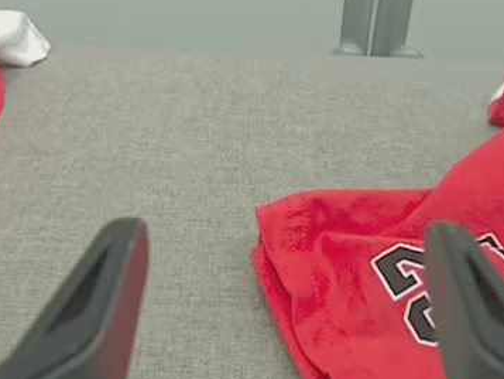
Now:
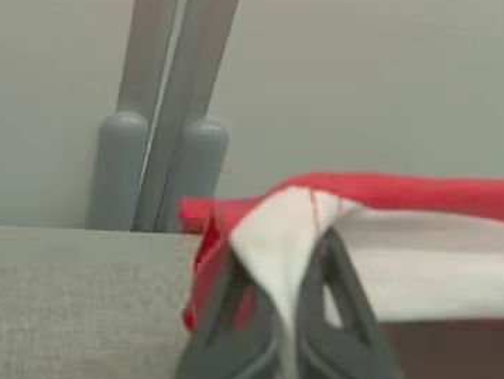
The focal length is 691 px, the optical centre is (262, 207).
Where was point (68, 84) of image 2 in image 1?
[304, 28]
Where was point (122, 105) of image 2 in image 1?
[343, 39]
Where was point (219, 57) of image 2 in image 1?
out of view
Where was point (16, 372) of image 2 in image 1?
[282, 79]
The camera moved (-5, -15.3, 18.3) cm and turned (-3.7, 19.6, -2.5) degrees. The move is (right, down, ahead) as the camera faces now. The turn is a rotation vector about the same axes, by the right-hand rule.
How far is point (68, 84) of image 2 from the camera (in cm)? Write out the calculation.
Same point in image 1: (304, 28)
Lens distortion: small
Corrected for the turn = (304, 28) rotated by (3.7, -19.6, 2.5) degrees = (70, -32)
Parallax in y = -32 - 84 = -116 px
Pixels from centre = -32 - 207 = -239 px
Depth = (focal length · move down - pixels from centre · move ahead) / parallax = (691 · (-15.3) - (-239) · 18.3) / (-116) = (-10572.3 - (-4373.7)) / (-116) = -6198.6 / (-116) = 53.4 cm
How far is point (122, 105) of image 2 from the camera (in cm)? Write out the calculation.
Same point in image 1: (343, 39)
Lens distortion: small
Corrected for the turn = (343, 39) rotated by (3.7, -19.6, 2.5) degrees = (112, -14)
Parallax in y = -14 - 105 = -119 px
Pixels from centre = -14 - 207 = -221 px
Depth = (focal length · move down - pixels from centre · move ahead) / parallax = (691 · (-15.3) - (-221) · 18.3) / (-119) = (-10572.3 - (-4044.3)) / (-119) = -6528 / (-119) = 54.9 cm
